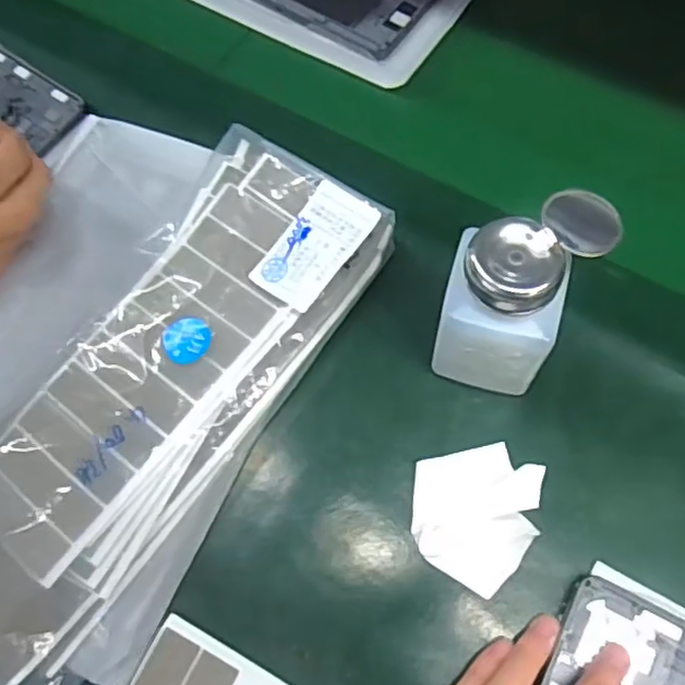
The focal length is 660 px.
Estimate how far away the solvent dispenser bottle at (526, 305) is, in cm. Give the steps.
Edge pixels: (576, 189), (456, 382)
Actual span ≈ 11.0 cm
Apparent span = √((576 - 456)² + (382 - 189)²) = 227 px
Depth = focal length · actual span / apparent span = 660 · 11.0 / 227 = 32.0 cm
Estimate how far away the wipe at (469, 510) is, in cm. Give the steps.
Edge pixels: (485, 445), (485, 599)
Actual span ≈ 7.8 cm
Apparent span = 599 - 445 = 154 px
Depth = focal length · actual span / apparent span = 660 · 7.8 / 154 = 33.4 cm
